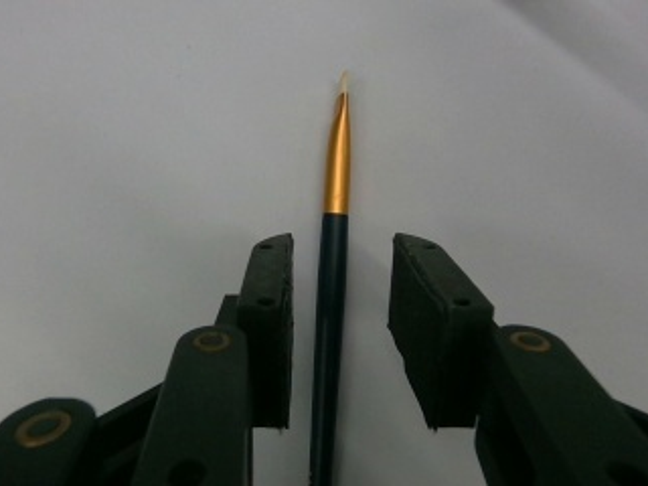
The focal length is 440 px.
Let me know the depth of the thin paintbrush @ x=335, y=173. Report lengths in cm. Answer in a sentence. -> The range from the camera to the thin paintbrush @ x=335, y=173 is 12.8 centimetres.
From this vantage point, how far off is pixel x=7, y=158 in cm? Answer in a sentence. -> From where the picture was taken, pixel x=7, y=158 is about 12.7 centimetres away.
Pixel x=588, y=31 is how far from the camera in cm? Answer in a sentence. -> The estimated depth of pixel x=588, y=31 from the camera is 13.7 centimetres.
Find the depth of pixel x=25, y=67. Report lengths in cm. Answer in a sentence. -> The z-distance from the camera to pixel x=25, y=67 is 12.9 centimetres.
